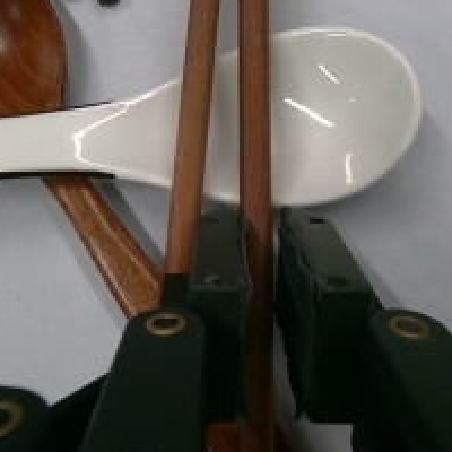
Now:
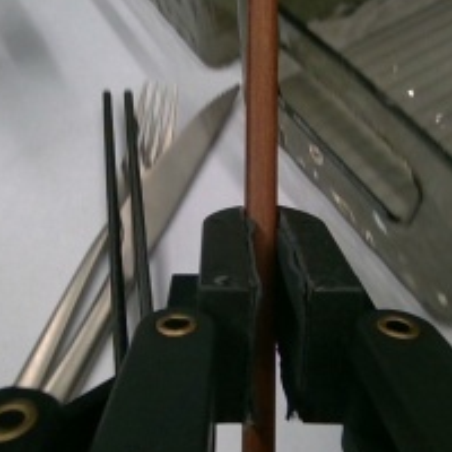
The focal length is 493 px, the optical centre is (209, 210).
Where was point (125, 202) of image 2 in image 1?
out of view
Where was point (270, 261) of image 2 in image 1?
on the gripper
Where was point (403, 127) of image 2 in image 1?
out of view
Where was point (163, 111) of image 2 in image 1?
out of view
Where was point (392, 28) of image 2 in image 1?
out of view
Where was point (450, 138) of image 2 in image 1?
out of view
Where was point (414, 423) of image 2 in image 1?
on the gripper
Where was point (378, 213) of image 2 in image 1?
out of view
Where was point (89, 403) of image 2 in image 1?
on the gripper
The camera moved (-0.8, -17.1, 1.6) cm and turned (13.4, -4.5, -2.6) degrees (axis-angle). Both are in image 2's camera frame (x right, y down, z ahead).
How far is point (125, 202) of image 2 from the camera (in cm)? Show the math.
Same point in image 1: out of view, so can't triangulate
Depth by eye ≈ 22.3 cm
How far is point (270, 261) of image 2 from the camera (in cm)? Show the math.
Same point in image 1: it moves with the camera, so can't triangulate
Depth by eye ≈ 9.1 cm
